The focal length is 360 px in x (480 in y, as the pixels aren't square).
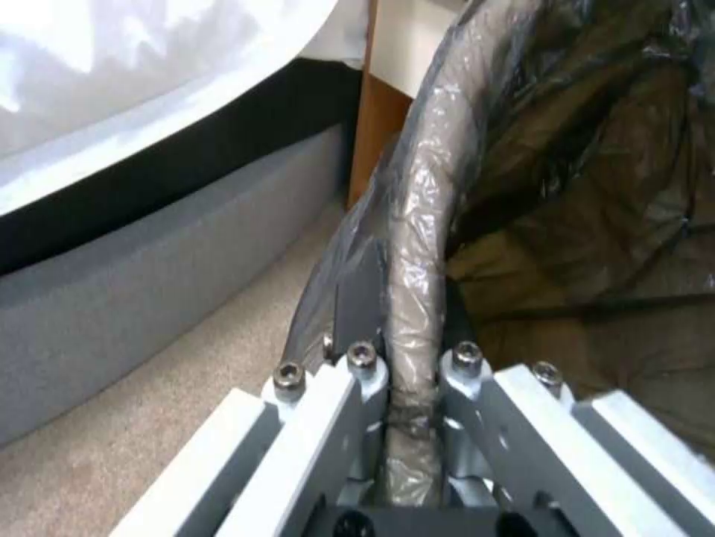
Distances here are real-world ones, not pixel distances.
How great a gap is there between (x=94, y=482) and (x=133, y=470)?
0.043 meters

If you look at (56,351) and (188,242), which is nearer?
(56,351)

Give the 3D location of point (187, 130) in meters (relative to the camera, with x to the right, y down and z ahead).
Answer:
(-0.220, -0.137, 0.474)

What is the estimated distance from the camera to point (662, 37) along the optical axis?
160 mm

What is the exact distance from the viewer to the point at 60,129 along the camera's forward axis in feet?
1.102

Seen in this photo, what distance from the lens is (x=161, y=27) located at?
14.09 inches

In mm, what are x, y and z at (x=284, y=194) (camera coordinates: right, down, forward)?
(-132, -104, 672)

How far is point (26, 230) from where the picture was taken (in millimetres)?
379

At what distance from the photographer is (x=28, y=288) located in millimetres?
396

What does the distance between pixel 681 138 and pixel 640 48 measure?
0.040m

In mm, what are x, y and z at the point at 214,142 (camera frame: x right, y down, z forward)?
(-201, -136, 520)

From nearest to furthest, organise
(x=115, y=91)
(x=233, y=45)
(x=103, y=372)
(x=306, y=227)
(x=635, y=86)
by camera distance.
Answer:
(x=635, y=86)
(x=115, y=91)
(x=233, y=45)
(x=103, y=372)
(x=306, y=227)

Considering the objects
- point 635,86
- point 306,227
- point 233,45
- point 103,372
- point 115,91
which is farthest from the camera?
point 306,227

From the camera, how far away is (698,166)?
0.173 meters

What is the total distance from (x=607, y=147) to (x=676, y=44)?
0.134ft

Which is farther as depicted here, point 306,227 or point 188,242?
point 306,227

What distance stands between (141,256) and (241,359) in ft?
0.645

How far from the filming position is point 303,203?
73.9 cm

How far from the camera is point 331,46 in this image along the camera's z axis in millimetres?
614

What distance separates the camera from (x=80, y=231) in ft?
1.379

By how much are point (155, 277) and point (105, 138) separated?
0.594 feet

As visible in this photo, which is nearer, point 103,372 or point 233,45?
point 233,45

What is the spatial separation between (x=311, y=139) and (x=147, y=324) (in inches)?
14.44
